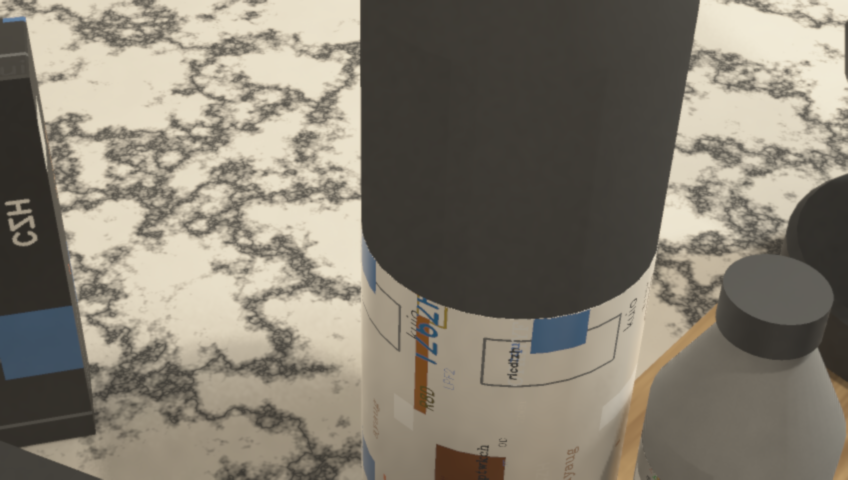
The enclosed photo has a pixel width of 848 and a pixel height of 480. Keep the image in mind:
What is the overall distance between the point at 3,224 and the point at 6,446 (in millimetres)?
116

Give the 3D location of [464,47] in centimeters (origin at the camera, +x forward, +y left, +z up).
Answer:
(31.0, -1.0, 4.5)

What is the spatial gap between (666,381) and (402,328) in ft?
0.27

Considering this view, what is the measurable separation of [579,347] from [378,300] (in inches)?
2.34

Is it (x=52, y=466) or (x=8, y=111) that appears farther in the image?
(x=8, y=111)

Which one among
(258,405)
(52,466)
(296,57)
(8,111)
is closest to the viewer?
(52,466)

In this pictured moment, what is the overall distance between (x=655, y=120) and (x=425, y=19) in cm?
6.5

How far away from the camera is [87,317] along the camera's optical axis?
58.3 centimetres

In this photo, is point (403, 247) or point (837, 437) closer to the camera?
point (403, 247)

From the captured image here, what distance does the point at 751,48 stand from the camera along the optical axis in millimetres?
783

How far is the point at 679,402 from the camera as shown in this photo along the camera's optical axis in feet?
1.25

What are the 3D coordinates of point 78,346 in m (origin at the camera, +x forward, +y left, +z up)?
(0.497, 0.130, -0.040)

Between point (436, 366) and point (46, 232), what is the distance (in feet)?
0.55

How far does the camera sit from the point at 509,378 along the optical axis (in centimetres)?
37.0

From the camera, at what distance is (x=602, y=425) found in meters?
0.40

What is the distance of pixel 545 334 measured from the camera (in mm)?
361

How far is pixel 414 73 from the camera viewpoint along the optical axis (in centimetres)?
32.2

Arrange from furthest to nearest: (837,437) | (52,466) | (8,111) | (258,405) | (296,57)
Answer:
(296,57)
(258,405)
(8,111)
(837,437)
(52,466)

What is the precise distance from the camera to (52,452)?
52.1 centimetres

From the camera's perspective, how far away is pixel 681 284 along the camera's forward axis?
611 mm

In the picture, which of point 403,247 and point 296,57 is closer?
point 403,247

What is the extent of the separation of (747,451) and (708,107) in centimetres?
39.0

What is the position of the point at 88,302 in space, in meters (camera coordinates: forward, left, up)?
(0.591, 0.150, -0.028)
